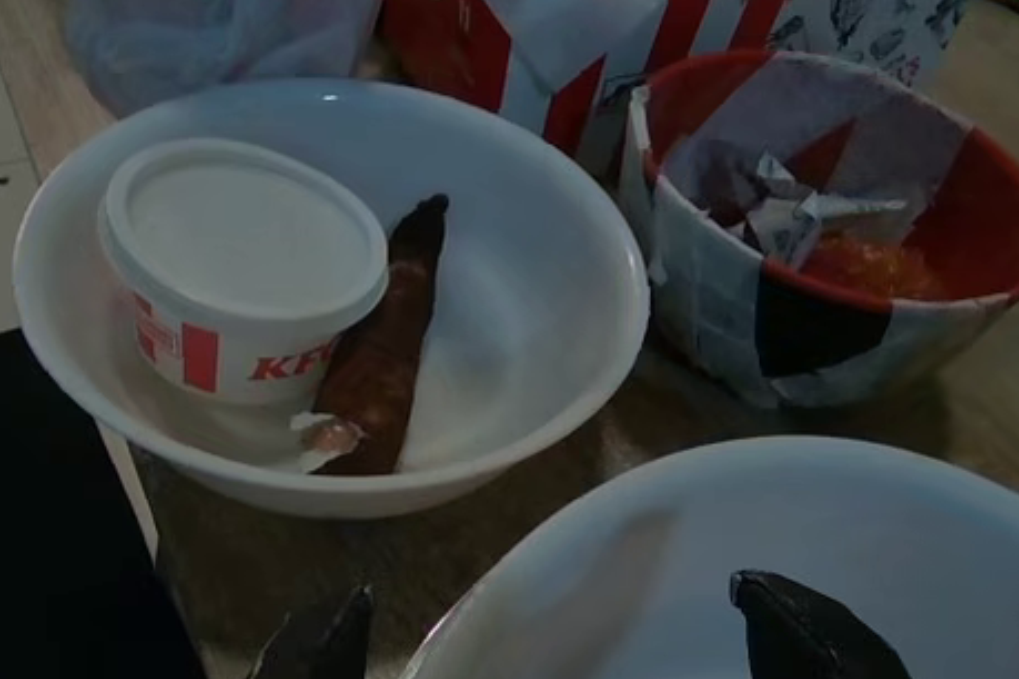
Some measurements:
Find the true width of the lidded KFC tub at (240, 254). A rough figure will do. Write numbers in words.
Two inches.

Before I do anything, I need to know how wide the white bowl at (509, 298) is. A rough figure will do. Write numbers in words.
Six inches.

Identify whichever of the red paper-lined bowl at (915, 220) and the lidded KFC tub at (240, 254) lies farther from the camera.
The red paper-lined bowl.

camera to the white bowl at (509, 298) distance pls
A rough figure will do. Write numbers in words.
Ten inches.

